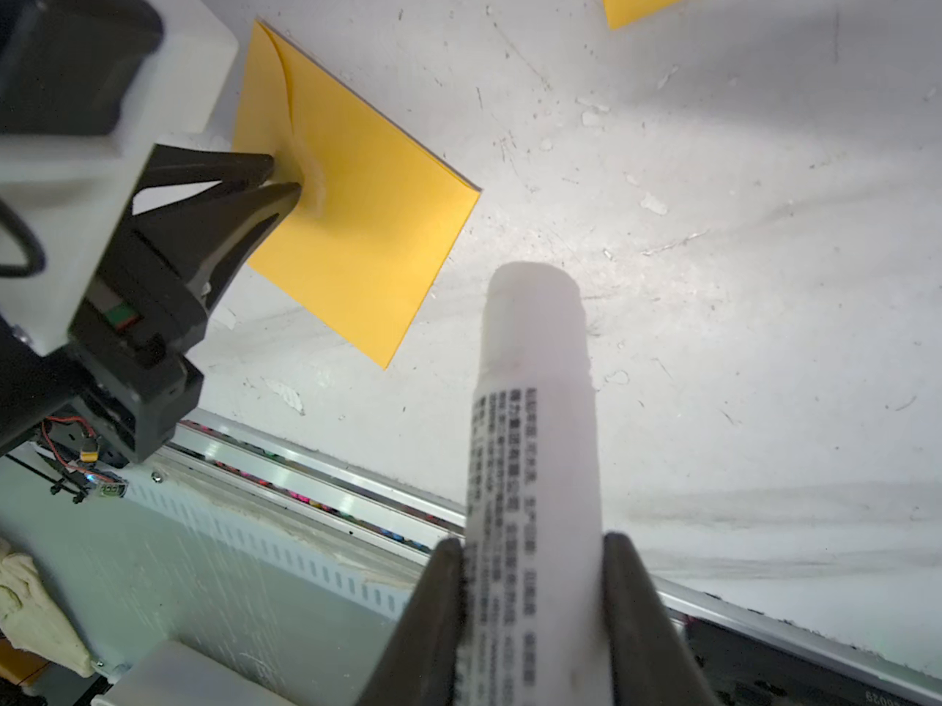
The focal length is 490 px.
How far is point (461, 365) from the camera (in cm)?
23.7
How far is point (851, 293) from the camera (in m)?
0.168
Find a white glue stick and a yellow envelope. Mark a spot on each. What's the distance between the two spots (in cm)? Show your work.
White glue stick: at (534, 645), depth ~ 7.0 cm
Yellow envelope: at (354, 254), depth ~ 22.9 cm
Offset across the image ~ 10.2 cm
Depth offset = 22.9 - 7.0 = 15.9 cm
Distance = sqrt(offset across the image**2 + depth offset**2) = sqrt(10.2**2 + 15.9**2) = 18.9 cm
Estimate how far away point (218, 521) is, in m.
0.380
